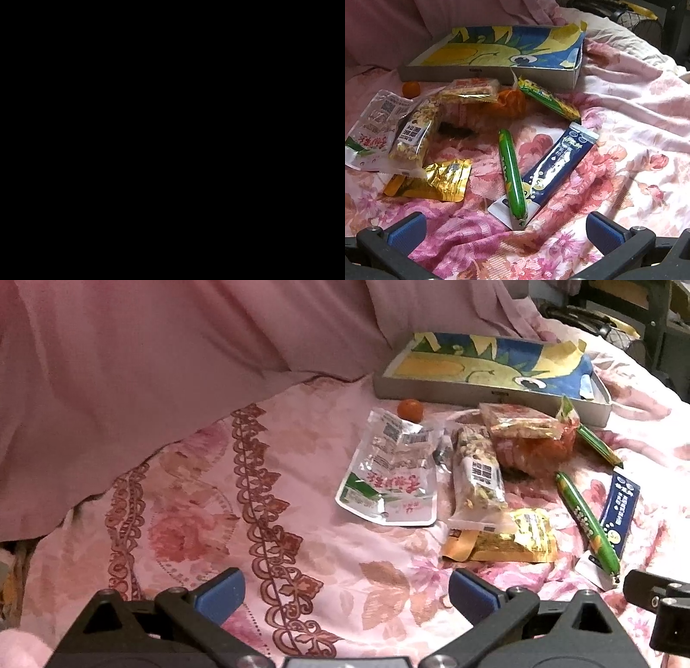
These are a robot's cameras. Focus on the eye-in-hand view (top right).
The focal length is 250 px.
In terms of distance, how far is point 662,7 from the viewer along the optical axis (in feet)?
2.135

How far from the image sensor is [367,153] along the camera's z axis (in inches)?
12.17

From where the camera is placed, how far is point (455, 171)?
280 millimetres

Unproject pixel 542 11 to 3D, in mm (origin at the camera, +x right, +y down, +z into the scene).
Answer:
(71, -350, 603)

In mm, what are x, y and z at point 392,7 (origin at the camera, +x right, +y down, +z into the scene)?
(-316, -350, 513)

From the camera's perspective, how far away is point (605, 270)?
61 mm

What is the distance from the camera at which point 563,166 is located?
0.964ft

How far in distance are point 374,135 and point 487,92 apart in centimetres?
18.7

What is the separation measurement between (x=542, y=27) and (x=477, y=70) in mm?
260

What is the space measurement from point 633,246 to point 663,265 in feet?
0.051

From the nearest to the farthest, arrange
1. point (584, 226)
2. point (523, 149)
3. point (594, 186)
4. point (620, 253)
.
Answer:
point (620, 253)
point (584, 226)
point (594, 186)
point (523, 149)

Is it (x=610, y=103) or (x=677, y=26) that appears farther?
(x=677, y=26)

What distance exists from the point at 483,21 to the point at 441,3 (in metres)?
0.129

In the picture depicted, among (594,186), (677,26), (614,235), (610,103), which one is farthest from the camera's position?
(677,26)

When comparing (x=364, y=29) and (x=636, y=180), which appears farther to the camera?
(x=364, y=29)

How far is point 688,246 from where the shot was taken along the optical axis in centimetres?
7.1

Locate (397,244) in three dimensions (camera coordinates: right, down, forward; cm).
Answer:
(-5.0, 4.3, 8.7)

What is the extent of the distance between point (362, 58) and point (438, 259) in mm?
543

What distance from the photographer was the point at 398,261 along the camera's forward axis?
0.062 metres

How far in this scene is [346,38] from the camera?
457 mm

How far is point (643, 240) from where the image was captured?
7.6 centimetres

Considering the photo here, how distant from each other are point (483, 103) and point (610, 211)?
210 millimetres

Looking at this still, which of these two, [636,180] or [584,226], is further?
[636,180]
